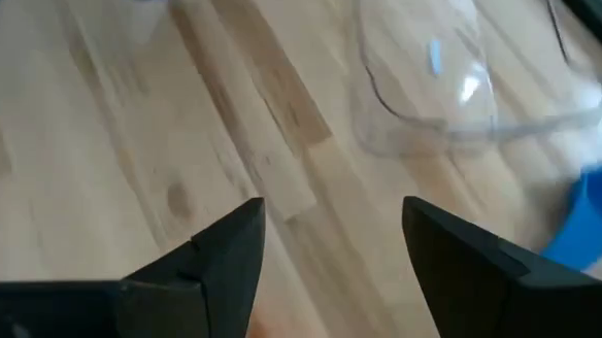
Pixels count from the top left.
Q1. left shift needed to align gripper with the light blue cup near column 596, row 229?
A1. No.

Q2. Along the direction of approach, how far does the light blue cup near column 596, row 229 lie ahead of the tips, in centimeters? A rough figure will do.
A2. Roughly 15cm.

